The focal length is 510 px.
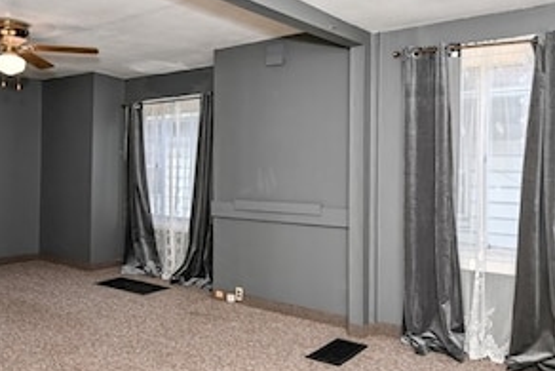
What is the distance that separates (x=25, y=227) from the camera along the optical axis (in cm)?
666

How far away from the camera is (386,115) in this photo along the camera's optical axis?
3.97 m

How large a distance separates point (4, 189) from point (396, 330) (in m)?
5.10

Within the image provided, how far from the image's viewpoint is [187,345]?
3770 mm

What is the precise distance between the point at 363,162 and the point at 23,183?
4759 mm

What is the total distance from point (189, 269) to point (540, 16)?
13.2 feet

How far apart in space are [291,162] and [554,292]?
2.18 metres

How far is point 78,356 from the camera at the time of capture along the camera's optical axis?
11.5 feet

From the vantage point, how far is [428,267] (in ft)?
12.4

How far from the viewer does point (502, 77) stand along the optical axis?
11.4 ft

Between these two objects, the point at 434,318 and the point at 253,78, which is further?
the point at 253,78

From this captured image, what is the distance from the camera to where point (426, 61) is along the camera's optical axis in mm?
3724

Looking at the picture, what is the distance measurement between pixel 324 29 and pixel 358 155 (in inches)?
41.5

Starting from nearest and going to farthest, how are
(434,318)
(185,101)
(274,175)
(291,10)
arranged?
(291,10) < (434,318) < (274,175) < (185,101)

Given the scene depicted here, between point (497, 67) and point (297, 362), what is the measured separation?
2.41 meters

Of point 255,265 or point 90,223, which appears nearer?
point 255,265

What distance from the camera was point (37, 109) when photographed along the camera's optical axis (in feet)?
21.9

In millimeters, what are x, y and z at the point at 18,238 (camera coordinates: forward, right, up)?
(6579, -3363, -674)

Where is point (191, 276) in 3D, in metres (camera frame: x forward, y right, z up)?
(5.57, -0.94, -0.98)

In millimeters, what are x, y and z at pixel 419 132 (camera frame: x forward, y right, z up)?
(3753, 1031, 398)

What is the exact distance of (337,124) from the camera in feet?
13.7

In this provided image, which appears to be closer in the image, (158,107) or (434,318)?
(434,318)

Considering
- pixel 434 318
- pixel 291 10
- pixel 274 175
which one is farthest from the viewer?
pixel 274 175
